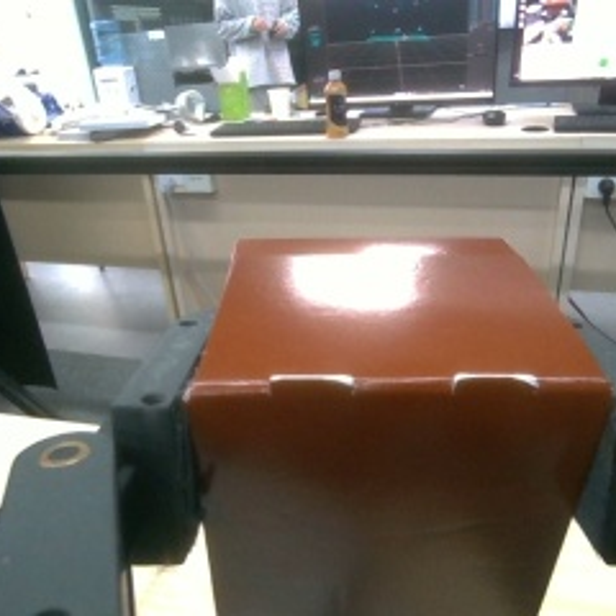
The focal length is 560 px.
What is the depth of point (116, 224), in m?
1.740
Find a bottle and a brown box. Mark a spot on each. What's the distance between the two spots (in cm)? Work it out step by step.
Bottle: at (337, 88), depth ≈ 140.1 cm
Brown box: at (401, 391), depth ≈ 6.9 cm
Gap across the image ≈ 56.5 cm
Depth gap = 140.1 - 6.9 = 133.2 cm
Distance = sqrt(gap across the image^2 + depth gap^2) = sqrt(56.5^2 + 133.2^2) = 144.7 cm
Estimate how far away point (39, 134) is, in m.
1.768
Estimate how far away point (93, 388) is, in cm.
178.0
